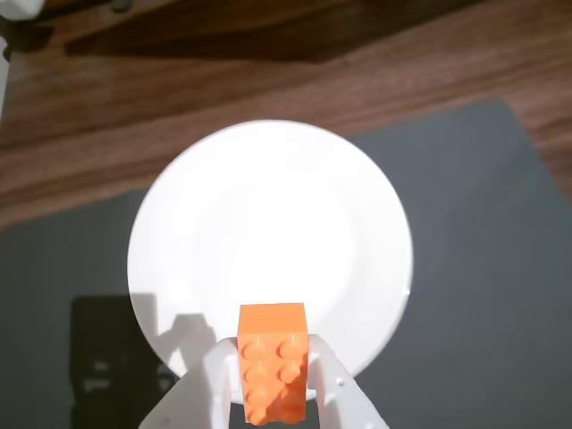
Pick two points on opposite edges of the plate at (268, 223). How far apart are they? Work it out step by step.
Actual size ≈ 17.4 cm
Opposite edges: (129, 248), (411, 248)
Apparent size = 411 - 129 = 282 px
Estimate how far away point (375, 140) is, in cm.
23.1
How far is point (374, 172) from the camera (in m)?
0.205
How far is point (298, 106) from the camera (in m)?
0.252
